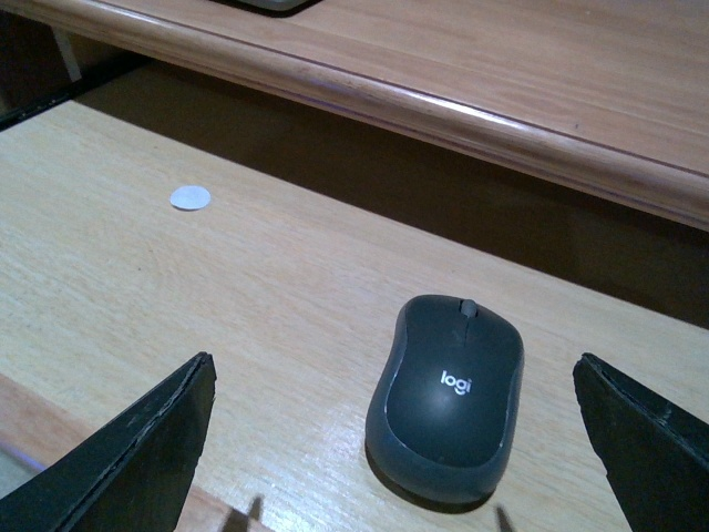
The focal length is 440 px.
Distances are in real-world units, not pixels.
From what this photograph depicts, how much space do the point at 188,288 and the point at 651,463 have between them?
0.696 ft

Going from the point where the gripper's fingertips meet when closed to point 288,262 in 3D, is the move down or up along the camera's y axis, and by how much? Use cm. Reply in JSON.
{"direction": "up", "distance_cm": 2.8}

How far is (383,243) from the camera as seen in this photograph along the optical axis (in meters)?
0.270

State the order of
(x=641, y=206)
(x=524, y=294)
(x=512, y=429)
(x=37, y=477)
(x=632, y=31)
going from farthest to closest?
(x=632, y=31) → (x=524, y=294) → (x=641, y=206) → (x=512, y=429) → (x=37, y=477)

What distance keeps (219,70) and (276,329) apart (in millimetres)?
158

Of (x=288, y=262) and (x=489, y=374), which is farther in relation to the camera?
(x=288, y=262)

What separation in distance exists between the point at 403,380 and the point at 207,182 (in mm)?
202

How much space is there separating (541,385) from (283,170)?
0.216 meters

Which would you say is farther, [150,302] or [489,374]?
[150,302]

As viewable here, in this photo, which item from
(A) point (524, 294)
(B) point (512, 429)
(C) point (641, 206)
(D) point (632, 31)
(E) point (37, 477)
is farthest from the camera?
(D) point (632, 31)

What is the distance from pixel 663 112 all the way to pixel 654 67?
0.072 metres

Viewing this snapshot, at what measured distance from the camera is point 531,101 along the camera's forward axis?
0.752 feet

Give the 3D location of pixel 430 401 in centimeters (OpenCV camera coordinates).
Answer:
(2.8, 4.8, 16.2)

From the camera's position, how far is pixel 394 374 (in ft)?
0.573

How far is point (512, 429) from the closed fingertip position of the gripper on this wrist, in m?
0.091

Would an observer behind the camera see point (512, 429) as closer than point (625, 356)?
Yes

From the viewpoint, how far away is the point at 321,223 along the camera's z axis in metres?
0.278

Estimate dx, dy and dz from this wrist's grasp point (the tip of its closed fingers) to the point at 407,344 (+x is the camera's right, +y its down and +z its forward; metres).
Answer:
(0.014, 0.008, 0.084)

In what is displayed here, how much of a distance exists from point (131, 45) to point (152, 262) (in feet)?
0.469

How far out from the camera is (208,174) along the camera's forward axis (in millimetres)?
304

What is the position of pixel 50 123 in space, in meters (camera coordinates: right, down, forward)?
(-0.230, -0.112, 0.330)

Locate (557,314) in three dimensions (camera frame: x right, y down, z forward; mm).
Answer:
(111, 23, 239)

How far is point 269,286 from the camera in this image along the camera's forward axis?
0.241 metres

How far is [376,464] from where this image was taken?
0.176 meters

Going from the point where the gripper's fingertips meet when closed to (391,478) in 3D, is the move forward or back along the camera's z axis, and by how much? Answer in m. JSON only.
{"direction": "forward", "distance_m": 0.063}

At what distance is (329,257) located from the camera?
258 mm

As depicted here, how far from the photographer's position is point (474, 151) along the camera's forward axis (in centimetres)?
22.4
